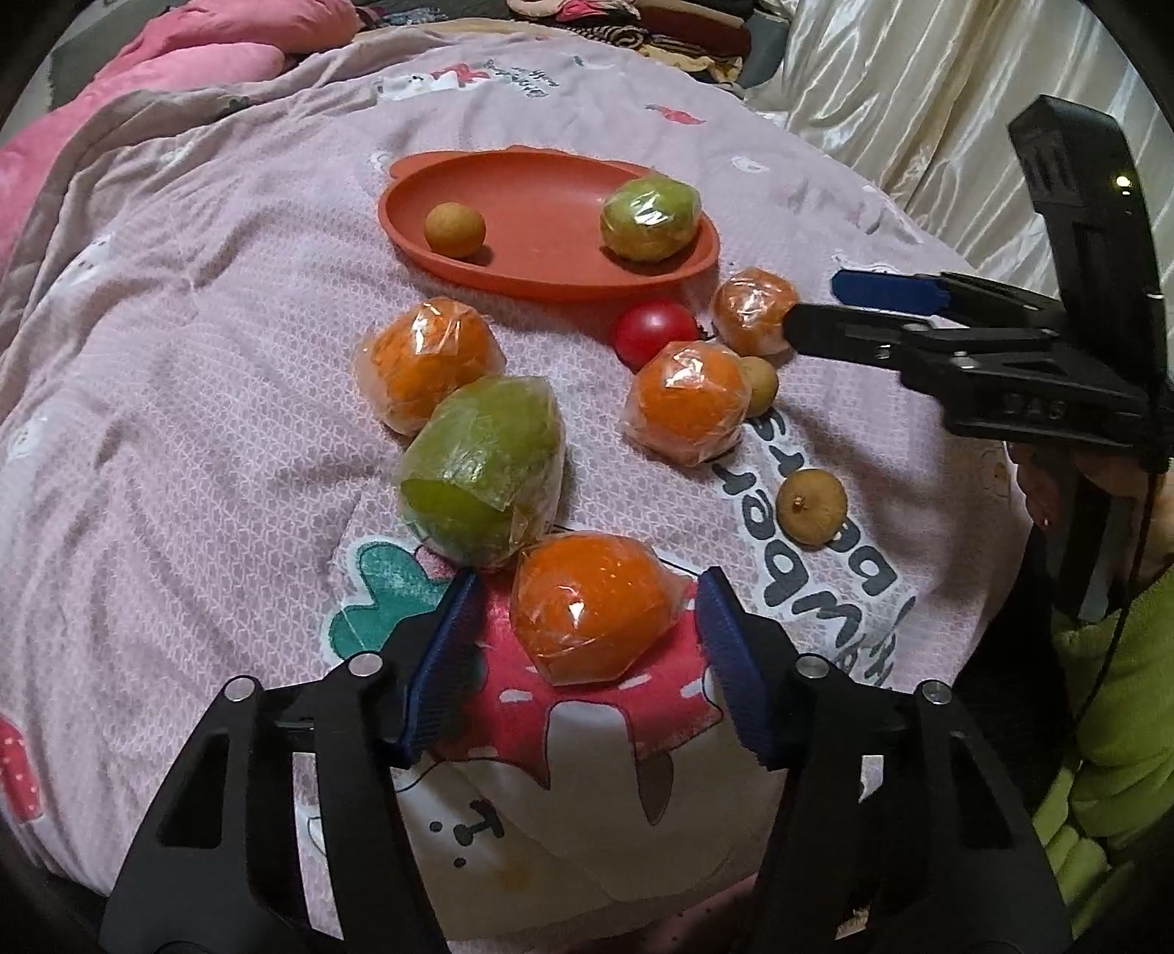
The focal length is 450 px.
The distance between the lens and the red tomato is 15.9 cm.
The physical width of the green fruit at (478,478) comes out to 4.1 cm.
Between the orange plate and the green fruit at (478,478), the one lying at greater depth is the orange plate.
